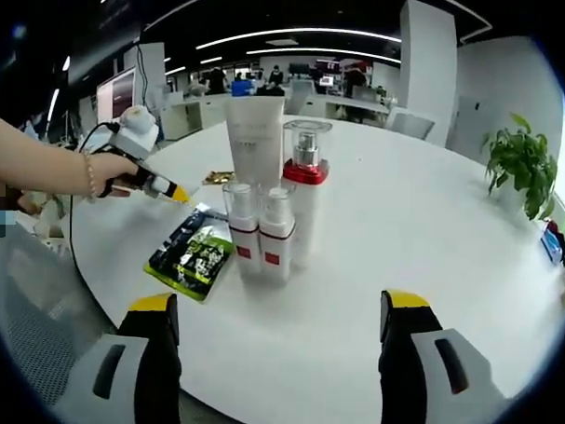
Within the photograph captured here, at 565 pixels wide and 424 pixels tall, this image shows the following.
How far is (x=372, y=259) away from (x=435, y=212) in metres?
0.226

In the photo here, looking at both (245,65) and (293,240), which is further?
(245,65)

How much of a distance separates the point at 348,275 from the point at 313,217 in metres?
0.100

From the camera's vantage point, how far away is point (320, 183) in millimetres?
168

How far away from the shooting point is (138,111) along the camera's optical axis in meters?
0.204

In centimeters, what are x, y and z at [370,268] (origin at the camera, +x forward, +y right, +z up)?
(23.4, 11.6, -7.5)

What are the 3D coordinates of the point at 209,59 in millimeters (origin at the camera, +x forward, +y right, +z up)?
(3829, -1911, 4070)

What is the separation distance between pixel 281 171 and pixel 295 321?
0.154 metres

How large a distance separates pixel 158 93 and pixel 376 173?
3.836 metres

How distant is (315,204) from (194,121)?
3.779 m

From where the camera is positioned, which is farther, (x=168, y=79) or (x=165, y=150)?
(x=168, y=79)

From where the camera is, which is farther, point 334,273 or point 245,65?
point 245,65

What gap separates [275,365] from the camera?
0.471 feet

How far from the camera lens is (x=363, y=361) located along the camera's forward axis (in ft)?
0.461

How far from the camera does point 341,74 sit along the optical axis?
3.862 metres

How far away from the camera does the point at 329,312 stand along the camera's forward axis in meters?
0.190

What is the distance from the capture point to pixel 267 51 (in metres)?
3.876

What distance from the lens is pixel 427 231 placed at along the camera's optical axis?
11.23 inches

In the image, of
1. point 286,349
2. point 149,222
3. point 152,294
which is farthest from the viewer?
point 149,222

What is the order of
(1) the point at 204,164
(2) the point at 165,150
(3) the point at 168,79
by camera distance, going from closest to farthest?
(1) the point at 204,164 < (2) the point at 165,150 < (3) the point at 168,79

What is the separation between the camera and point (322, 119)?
0.998 metres

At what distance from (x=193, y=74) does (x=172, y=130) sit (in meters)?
2.496

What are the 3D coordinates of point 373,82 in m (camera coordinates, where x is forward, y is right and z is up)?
(3.810, 2.331, 3.251)
